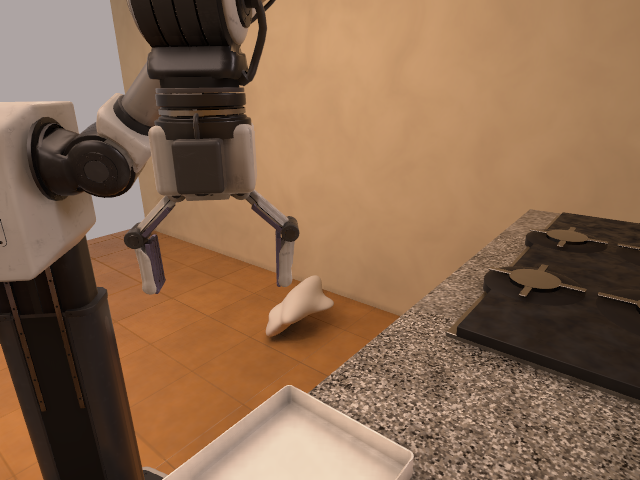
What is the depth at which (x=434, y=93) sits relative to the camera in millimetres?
2152

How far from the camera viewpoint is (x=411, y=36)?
214.6 cm

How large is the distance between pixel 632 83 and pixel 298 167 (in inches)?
72.64

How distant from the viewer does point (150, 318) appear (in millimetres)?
2691

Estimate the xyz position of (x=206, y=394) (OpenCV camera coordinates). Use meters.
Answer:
(-0.543, 0.739, 2.012)

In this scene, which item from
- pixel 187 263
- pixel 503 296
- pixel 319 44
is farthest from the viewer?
pixel 187 263

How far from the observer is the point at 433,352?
79.1 cm

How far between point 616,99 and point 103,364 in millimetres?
2031

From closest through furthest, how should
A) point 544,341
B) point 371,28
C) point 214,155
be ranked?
point 214,155 < point 544,341 < point 371,28

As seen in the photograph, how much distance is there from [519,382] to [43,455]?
42.87 inches

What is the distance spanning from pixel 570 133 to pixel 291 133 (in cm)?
164.8

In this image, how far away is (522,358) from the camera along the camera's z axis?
754 millimetres

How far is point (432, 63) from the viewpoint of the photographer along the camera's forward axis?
2.117m

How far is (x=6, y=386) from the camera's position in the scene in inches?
82.13

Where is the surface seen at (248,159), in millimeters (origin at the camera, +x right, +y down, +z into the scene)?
(-52, -58, 303)

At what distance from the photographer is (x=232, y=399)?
6.487 ft

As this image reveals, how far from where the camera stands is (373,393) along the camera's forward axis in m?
0.687

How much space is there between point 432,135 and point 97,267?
2.852 metres

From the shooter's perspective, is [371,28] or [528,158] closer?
[528,158]

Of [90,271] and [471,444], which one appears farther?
[90,271]

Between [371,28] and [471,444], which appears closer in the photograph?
[471,444]

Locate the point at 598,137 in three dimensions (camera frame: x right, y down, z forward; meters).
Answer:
(1.170, -0.431, 1.767)

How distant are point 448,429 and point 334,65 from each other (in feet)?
7.477
